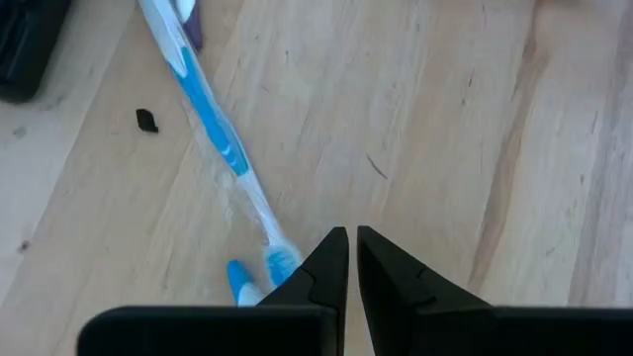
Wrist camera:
What distance separates the point at [147, 56] from the camera (cm)?

14.7 cm.

If I drew a straight line from the point at [44, 328] to the point at [147, 56], how long would it be (cm)?

12.3 cm.

Which is the closer of the two, the wrapped blue toothbrush located at [213, 133] or the point at [411, 274]?

The point at [411, 274].

How far is the point at [101, 55] located from the wrapped blue toothbrush located at [213, 133] (cm)?

6.6 cm.

What is the direct line distance between the point at [471, 235] and the point at [116, 78] (cm)?

17.7 cm.

